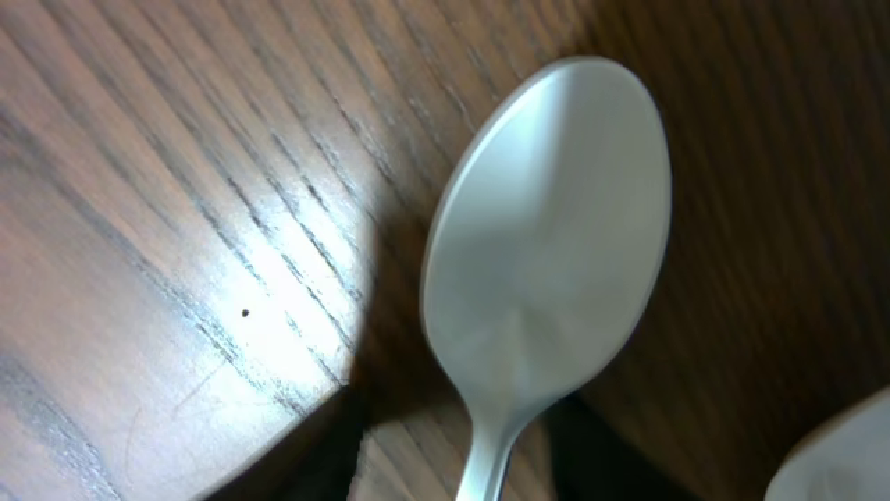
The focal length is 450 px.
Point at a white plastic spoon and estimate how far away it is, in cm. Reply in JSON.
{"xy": [545, 251], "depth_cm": 7.7}
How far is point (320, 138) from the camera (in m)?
0.079
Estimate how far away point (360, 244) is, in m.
0.085
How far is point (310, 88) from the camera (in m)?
0.077
